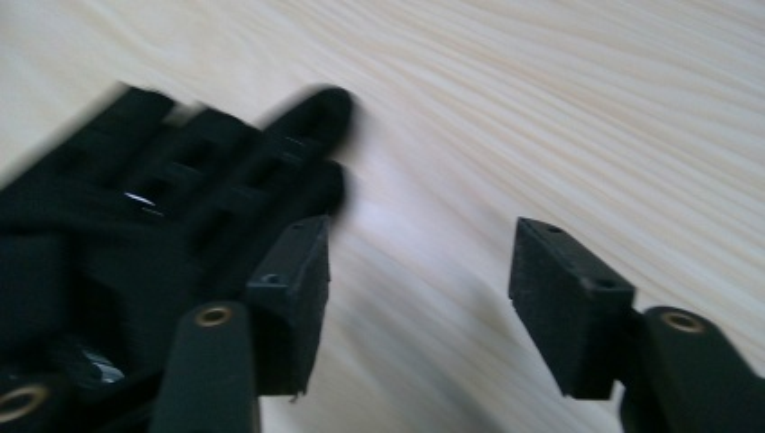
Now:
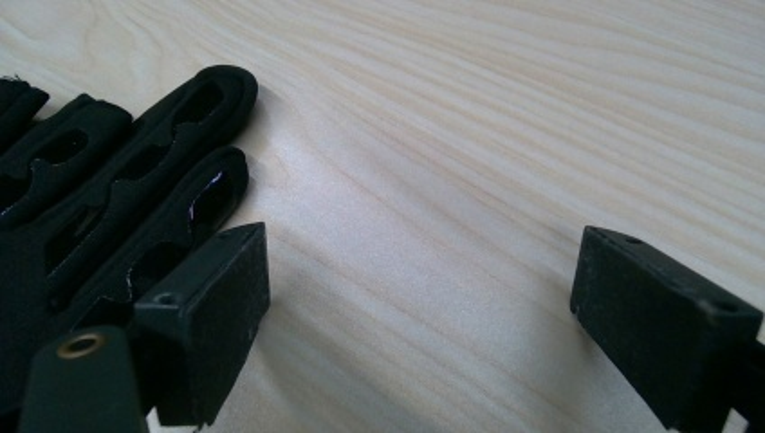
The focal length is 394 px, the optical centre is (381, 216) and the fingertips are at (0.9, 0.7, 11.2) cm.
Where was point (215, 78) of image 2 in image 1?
[324, 99]
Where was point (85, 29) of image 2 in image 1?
[196, 39]
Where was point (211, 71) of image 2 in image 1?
[323, 93]
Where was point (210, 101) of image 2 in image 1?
[315, 118]
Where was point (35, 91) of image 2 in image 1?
[166, 99]
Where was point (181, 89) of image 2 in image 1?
[294, 107]
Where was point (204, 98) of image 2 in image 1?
[312, 116]
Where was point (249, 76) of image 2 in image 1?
[353, 98]
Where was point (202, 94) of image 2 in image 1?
[313, 113]
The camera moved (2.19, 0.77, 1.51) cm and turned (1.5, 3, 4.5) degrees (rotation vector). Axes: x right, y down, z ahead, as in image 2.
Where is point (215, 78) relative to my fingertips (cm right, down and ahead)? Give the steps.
In image 1: (324, 99)
Lens distortion: small
Without the rotation = (324, 99) rotated by (-1.5, -3, -4.5) degrees = (295, 115)
Disparity in x = 295 − 215 = 80 px
Pixels from centre = 295 − 381 = -86 px
Depth = (focal length × move right − pixels from centre × move ahead) ÷ disparity = (394 × 2.19 − (-86) × 1.51) ÷ 80 = (862.86 − (-129.86)) ÷ 80 = 992.72 ÷ 80 = 12.4 cm
Right of the camera = (x − centre x) × depth ÷ focal length = (215 − 381) × 12.4 ÷ 394 = -5.2 cm
Down from the camera = (y − centre y) × depth ÷ focal length = (78 − 216) × 12.4 ÷ 394 = -4.3 cm
From the fingertips = (right, down, depth) − fingertips = (-5.2, -4.3, 12.4) − (0.9, 0.7, 11.2) = (-6.1, -5.0, 1.2) cm
Between the fingers? no
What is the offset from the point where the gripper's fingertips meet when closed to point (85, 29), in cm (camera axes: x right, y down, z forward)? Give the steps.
In image 1: (196, 39)
Lens distortion: small
Without the rotation = (196, 39) rotated by (-1.5, -3, -4.5) degrees = (159, 63)
Disparity in x = 159 − 85 = 74 px
Pixels from centre = 159 − 381 = -222 px
Depth = (focal length × move right − pixels from centre × move ahead) ÷ disparity = (394 × 2.19 − (-222) × 1.51) ÷ 74 = (862.86 − (-335.22)) ÷ 74 = 1198.08 ÷ 74 = 16.2 cm
Right of the camera ≈ -12.3 cm
Down from the camera ≈ -7.8 cm
From the fingertips = (right, down, depth) − fingertips = (-12.3, -7.8, 16.2) − (0.9, 0.7, 11.2) = (-13.2, -8.5, 5.0) cm
Between the fingers? no
